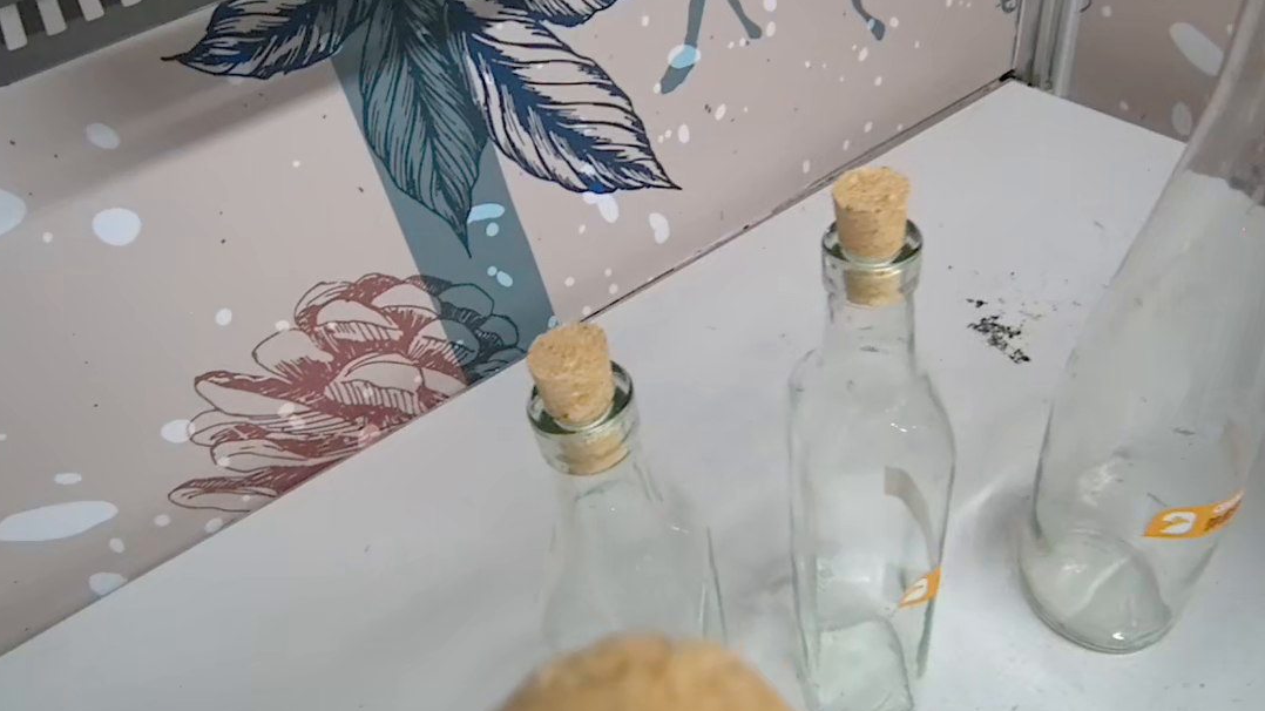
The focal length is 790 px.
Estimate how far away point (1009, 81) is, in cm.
83.4
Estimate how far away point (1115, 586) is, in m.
0.357
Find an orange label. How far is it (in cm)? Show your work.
Location: (1185, 523)
Opposite edges: (1144, 533), (1237, 510)
Span in the image = sqrt((1237 - 1144)^2 + (533 - 510)^2) = 96 px
True span: about 3.7 cm
Distance from the camera = focal length * true span / span in the image = 790 * 3.7 / 96 = 30.4 cm
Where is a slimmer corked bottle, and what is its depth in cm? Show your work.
Location: (873, 440)
Opposite edges: (790, 447), (954, 447)
Span in the image = 954 - 790 = 164 px
True span: about 5.6 cm
Distance from the camera = focal length * true span / span in the image = 790 * 5.6 / 164 = 27.0 cm
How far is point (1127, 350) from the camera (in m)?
0.301
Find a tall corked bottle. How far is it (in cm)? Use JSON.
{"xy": [1170, 372], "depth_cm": 29.2}
